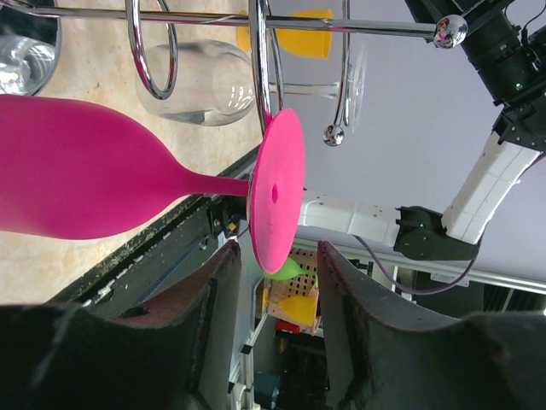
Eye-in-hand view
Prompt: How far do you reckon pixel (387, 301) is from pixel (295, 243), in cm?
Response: Best guess: 99.6 centimeters.

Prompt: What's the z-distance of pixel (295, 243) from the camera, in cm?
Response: 107.1 centimeters.

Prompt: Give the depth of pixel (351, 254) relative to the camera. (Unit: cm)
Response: Close to 102.2 centimeters.

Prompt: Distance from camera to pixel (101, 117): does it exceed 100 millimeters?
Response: yes

